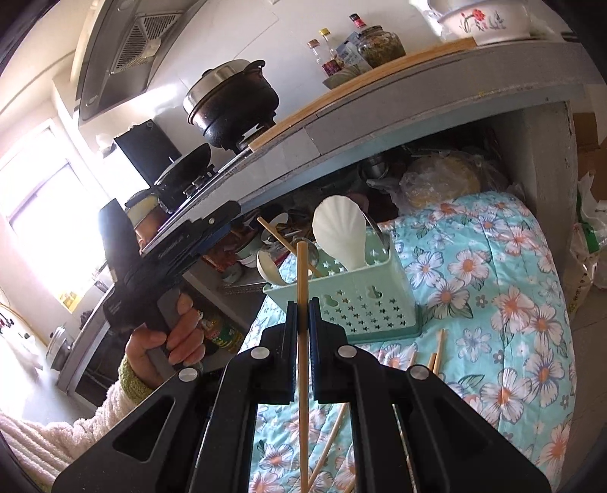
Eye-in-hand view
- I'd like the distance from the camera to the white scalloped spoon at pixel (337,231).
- Depth: 27.7 cm.
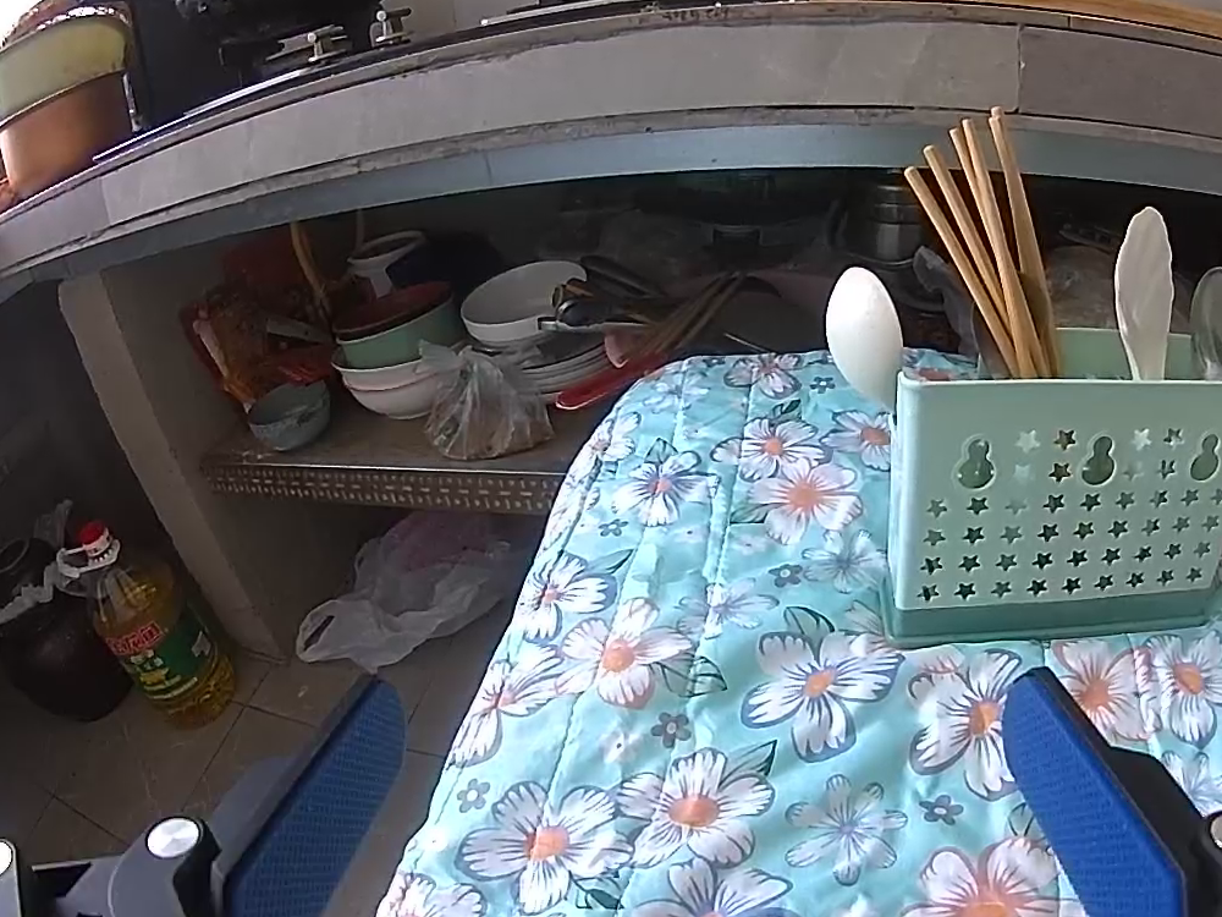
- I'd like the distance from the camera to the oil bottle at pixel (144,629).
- Depth: 81.7 cm.
